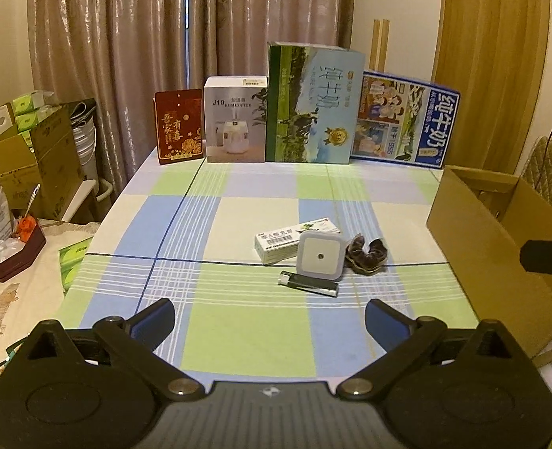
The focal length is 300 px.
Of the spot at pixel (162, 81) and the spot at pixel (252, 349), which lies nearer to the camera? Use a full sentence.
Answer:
Of the spot at pixel (162, 81) and the spot at pixel (252, 349), the camera is closer to the spot at pixel (252, 349).
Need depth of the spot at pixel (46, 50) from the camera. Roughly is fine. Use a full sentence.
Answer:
The range from the camera to the spot at pixel (46, 50) is 44 inches.
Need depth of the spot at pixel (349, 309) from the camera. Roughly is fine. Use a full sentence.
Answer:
The depth of the spot at pixel (349, 309) is 14 inches.
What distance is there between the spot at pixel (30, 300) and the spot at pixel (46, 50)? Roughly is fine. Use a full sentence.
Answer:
The real-world distance between the spot at pixel (30, 300) and the spot at pixel (46, 50) is approximately 59 inches.
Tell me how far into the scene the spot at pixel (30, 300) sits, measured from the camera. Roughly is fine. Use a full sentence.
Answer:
The scene depth at the spot at pixel (30, 300) is 24 inches.
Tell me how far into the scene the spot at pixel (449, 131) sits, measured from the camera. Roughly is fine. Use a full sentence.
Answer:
In camera coordinates, the spot at pixel (449, 131) has a depth of 26 inches.
